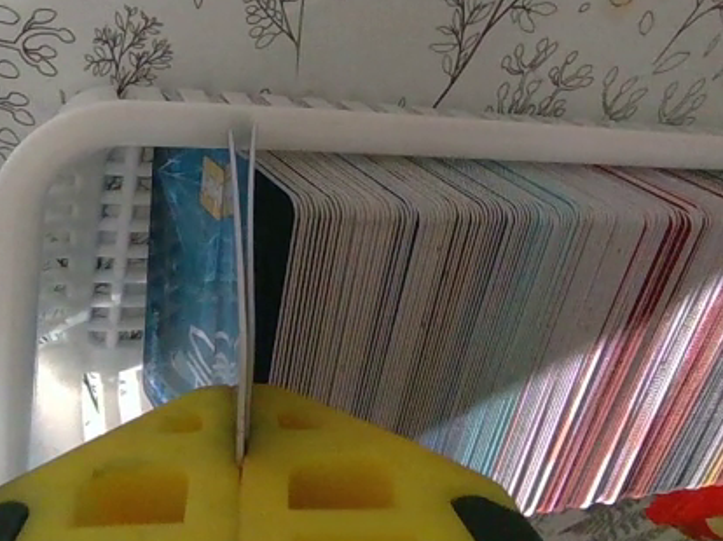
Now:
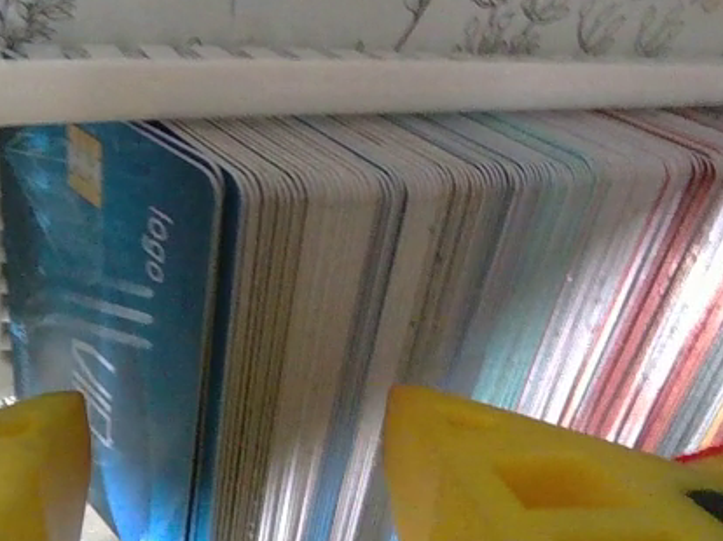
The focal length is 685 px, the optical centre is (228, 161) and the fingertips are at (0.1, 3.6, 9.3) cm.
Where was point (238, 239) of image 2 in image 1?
[291, 246]
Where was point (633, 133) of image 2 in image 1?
[622, 187]
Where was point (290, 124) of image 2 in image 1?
[334, 160]
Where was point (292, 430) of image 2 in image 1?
[325, 398]
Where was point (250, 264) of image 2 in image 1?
[298, 265]
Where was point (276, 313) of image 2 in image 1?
[315, 304]
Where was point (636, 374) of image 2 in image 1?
[630, 399]
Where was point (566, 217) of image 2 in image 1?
[553, 250]
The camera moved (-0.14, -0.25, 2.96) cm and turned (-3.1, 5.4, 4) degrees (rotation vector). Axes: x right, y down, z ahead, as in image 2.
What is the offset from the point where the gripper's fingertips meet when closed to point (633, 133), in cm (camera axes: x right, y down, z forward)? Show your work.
Same point in image 1: (622, 187)
Lens distortion: small
With the camera's turn undone = (622, 187) rotated by (3.1, -5.4, -4) degrees = (540, 126)
Disparity in x = 540 - 633 = -93 px
Pixels from centre = 540 - 228 = 312 px
Depth = (focal length * move right - pixels from centre * move ahead) / disparity = (685 * (-0.14) - 312 * 2.96) / (-93) = (-95.9 - 923.52) / (-93) = -1019.42 / (-93) = 11.0 cm
Right of the camera = (x - centre x) * depth / focal length = (633 - 228) * 11.0 / 685 = 6.5 cm
Down from the camera = (y - centre y) * depth / focal length = (133 - 161) * 11.0 / 685 = -0.4 cm
Offset = (right, down, depth) - fingertips = (6.5, -0.4, 11.0) - (0.1, 3.6, 9.3) = (6.4, -4.0, 1.7) cm
Between the fingers? no
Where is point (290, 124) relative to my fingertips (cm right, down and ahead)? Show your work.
Same point in image 1: (334, 160)
Lens distortion: small
With the camera's turn undone = (334, 160) rotated by (3.1, -5.4, -4) degrees = (267, 118)
Disparity in x = 267 - 290 = -23 px
Pixels from centre = 267 - 228 = 39 px
Depth = (focal length * move right - pixels from centre * move ahead) / disparity = (685 * (-0.14) - 39 * 2.96) / (-23) = (-95.9 - 115.44) / (-23) = -211.34 / (-23) = 9.2 cm
Right of the camera = (x - centre x) * depth / focal length = (290 - 228) * 9.2 / 685 = 0.8 cm
Down from the camera = (y - centre y) * depth / focal length = (124 - 161) * 9.2 / 685 = -0.5 cm
Offset = (right, down, depth) - fingertips = (0.8, -0.5, 9.2) - (0.1, 3.6, 9.3) = (0.7, -4.1, -0.1) cm
Between the fingers? no
